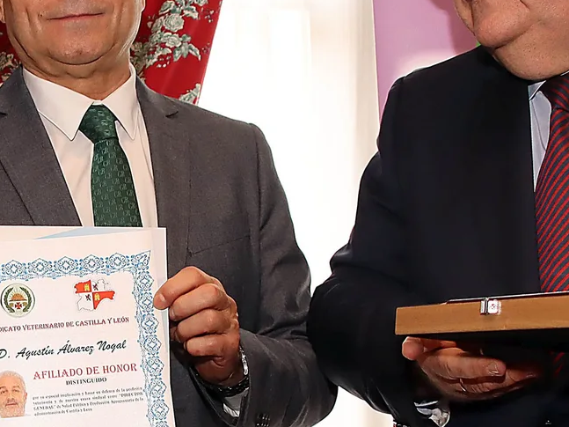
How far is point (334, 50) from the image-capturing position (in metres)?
3.57

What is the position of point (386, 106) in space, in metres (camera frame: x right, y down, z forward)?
(0.20, -0.22, 2.39)

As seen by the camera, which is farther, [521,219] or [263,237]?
[263,237]

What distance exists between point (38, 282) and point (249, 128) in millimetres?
826

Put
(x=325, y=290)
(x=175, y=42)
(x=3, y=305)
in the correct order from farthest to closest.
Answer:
(x=175, y=42) > (x=325, y=290) > (x=3, y=305)

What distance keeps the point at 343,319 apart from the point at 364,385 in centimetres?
12

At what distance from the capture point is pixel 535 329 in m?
1.48

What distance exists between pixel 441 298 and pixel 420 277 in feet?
0.26

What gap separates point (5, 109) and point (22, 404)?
2.41ft

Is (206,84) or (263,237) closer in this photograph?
(263,237)

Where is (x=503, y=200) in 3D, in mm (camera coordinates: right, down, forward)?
(379, -25, 2087)

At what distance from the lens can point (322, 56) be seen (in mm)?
3560

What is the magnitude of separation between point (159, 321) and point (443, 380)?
1.55ft

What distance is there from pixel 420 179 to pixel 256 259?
17.3 inches

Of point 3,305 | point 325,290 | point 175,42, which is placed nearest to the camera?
point 3,305

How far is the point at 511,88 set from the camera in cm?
223

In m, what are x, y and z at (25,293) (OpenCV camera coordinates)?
(-0.43, 0.13, 1.89)

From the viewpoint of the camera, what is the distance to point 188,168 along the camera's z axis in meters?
2.43

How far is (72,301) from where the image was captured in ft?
6.27

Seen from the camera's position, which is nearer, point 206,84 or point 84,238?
point 84,238

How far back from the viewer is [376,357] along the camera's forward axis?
2061 mm

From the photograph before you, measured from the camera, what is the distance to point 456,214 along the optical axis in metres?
2.13

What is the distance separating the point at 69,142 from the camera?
94.7 inches
